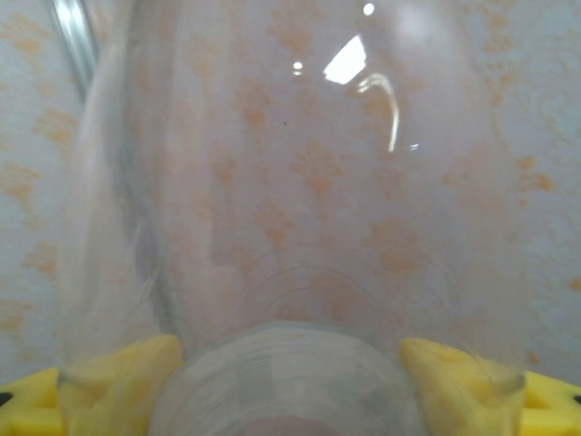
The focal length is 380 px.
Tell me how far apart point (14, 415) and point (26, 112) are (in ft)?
1.861

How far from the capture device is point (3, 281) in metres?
0.528

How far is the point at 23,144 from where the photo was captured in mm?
514

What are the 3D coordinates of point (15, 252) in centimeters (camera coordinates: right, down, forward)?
(-39.3, 4.9, 53.2)

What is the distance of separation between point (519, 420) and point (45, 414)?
7.4cm

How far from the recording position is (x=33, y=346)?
56.6 cm

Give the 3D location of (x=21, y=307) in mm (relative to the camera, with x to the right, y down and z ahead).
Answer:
(-396, 132, 549)

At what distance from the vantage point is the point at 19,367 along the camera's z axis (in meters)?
0.558

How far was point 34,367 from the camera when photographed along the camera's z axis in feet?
1.865

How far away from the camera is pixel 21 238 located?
535 millimetres

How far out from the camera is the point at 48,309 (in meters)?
0.573

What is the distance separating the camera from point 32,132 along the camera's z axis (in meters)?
0.513

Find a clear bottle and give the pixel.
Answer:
(305,206)
